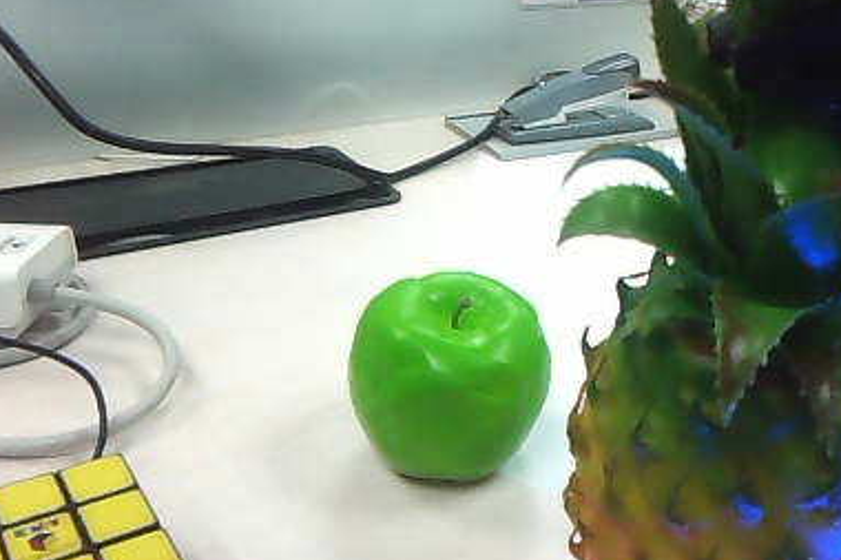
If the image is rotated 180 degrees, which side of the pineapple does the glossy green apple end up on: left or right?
Right
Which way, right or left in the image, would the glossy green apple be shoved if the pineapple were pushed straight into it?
Left
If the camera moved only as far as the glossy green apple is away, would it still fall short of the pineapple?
No
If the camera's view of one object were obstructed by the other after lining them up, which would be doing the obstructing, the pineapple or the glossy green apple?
The pineapple
